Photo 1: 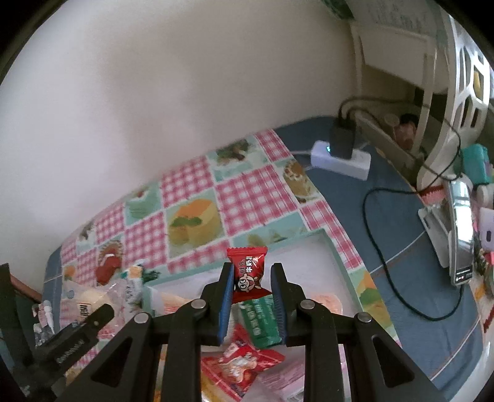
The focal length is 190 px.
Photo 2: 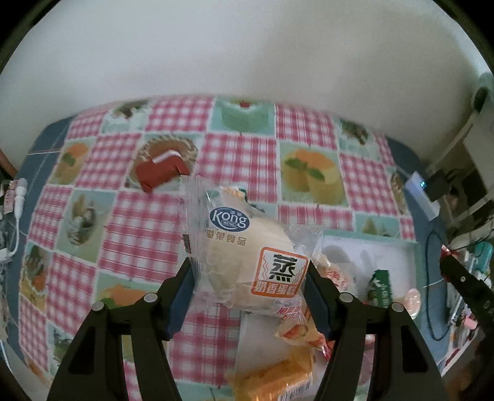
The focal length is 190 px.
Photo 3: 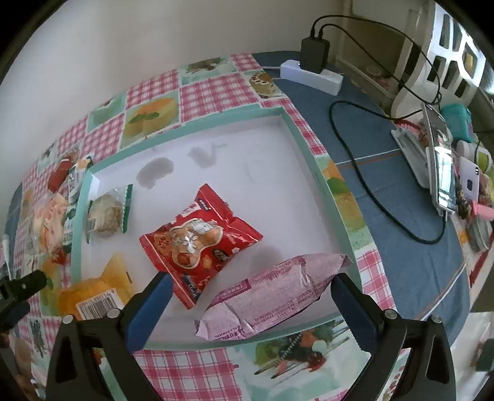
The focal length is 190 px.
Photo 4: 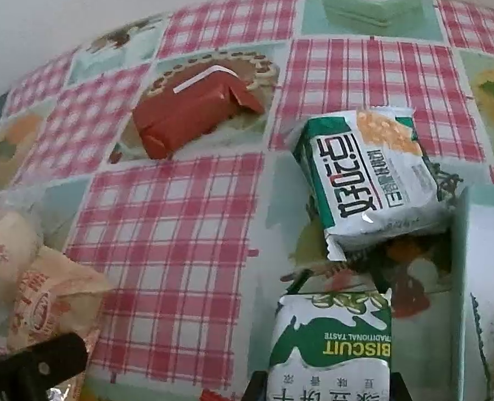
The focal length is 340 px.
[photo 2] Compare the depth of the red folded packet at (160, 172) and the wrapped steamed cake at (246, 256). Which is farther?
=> the red folded packet
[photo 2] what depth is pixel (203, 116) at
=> 0.312 metres
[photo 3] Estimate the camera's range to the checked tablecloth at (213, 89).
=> 0.281 metres
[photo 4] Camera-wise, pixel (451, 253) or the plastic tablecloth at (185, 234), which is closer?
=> pixel (451, 253)
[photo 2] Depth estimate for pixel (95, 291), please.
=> 0.183 metres
